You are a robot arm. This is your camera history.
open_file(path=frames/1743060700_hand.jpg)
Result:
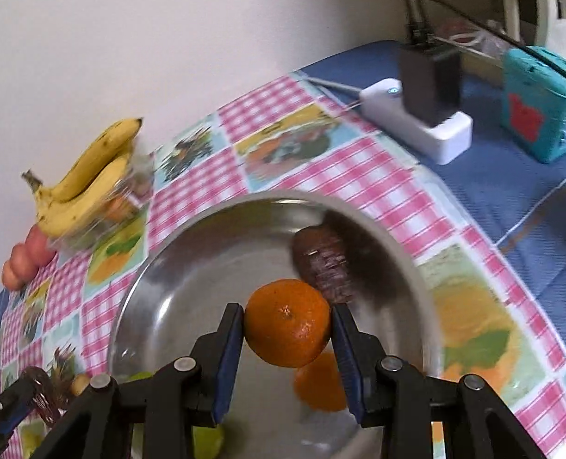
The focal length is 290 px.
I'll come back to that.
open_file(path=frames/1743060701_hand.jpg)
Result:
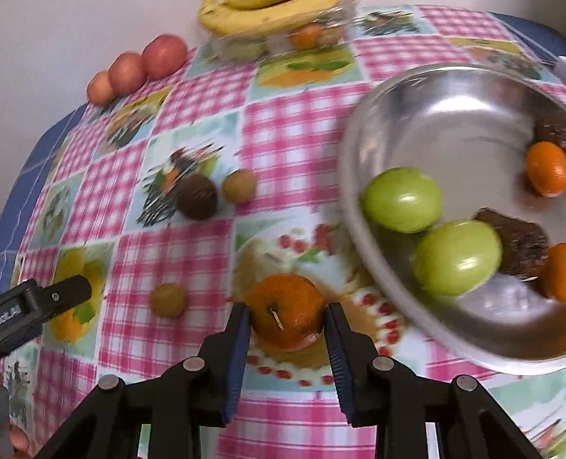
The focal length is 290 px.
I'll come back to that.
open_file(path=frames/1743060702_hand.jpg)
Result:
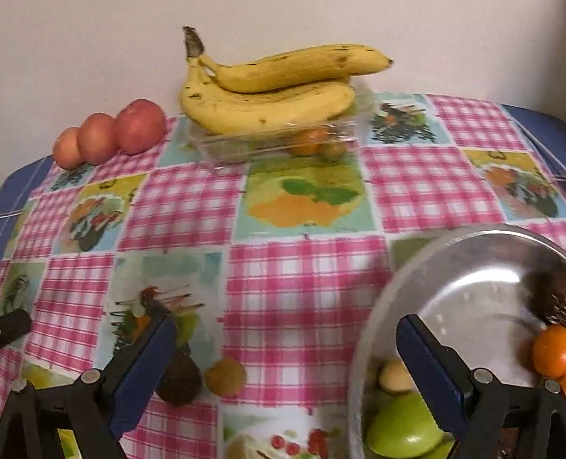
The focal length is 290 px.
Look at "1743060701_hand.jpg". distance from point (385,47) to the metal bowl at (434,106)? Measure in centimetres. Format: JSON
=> {"value_cm": 12.6}
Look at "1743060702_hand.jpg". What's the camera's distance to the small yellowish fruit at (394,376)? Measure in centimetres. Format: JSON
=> {"value_cm": 14.1}
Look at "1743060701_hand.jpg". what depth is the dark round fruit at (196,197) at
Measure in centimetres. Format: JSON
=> {"value_cm": 19.9}
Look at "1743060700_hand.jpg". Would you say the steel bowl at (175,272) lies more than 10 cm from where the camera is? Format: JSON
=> {"value": true}
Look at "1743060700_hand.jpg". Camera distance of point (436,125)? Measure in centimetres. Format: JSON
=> {"value_cm": 20.0}
